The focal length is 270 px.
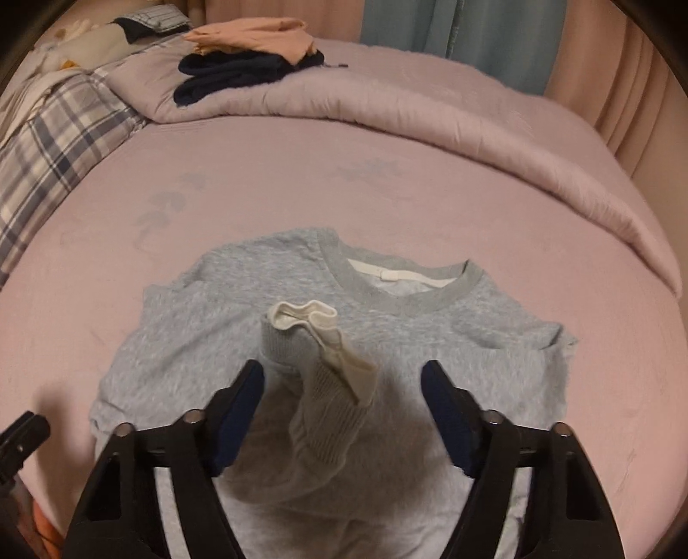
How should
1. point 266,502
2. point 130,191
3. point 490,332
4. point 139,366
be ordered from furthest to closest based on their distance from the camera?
point 130,191 → point 490,332 → point 139,366 → point 266,502

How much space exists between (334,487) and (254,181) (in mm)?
338

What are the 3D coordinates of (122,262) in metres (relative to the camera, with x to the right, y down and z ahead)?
(-0.262, -0.040, 0.234)

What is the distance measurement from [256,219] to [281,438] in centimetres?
21.7

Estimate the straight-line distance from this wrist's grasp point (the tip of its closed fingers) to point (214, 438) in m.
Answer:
0.076

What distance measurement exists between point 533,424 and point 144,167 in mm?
651

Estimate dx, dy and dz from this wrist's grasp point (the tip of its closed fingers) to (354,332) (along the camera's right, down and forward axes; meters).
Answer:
(0.007, -0.008, 0.076)

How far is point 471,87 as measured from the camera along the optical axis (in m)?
0.515

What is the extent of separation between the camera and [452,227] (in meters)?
0.280

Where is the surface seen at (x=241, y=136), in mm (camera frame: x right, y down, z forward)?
(-178, -277, 381)

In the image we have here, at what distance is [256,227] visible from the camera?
265mm

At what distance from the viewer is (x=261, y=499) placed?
0.130m

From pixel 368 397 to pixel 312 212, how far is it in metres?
0.220

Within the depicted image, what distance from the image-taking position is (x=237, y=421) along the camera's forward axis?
0.257 ft

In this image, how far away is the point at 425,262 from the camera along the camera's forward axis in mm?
250

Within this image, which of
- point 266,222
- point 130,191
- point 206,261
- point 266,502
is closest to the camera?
point 266,502

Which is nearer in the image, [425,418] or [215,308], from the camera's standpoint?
[425,418]

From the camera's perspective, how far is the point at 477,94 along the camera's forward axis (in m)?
0.488

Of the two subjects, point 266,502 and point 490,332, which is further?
point 490,332

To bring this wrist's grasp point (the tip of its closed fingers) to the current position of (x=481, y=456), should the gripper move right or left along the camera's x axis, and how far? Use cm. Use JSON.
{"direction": "right", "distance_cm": 4.0}

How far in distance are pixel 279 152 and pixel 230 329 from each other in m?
0.283

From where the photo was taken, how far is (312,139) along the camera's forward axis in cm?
37.2

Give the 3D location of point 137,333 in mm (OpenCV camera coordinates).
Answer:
(-173, 32, 174)

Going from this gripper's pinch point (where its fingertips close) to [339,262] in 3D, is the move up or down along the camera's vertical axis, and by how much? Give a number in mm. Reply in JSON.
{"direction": "up", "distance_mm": 66}

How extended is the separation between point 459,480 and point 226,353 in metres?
0.201

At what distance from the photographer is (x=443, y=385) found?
0.303 ft

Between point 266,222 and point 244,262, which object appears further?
point 266,222
